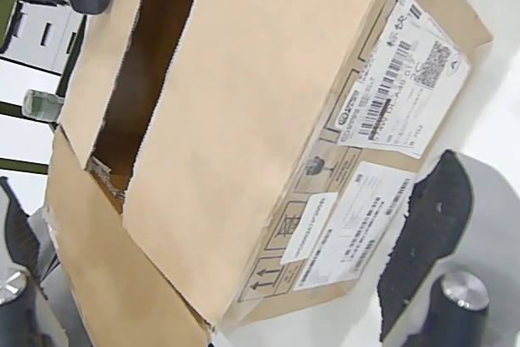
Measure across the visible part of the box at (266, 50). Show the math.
Real size ≈ 29.2 cm
Edges: (111, 4), (449, 106)
Size in pixels = √((449 - 111)² + (106 - 4)²) = 353 px
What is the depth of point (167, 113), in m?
0.282
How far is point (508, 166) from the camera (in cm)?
27.1
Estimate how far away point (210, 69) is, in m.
0.253
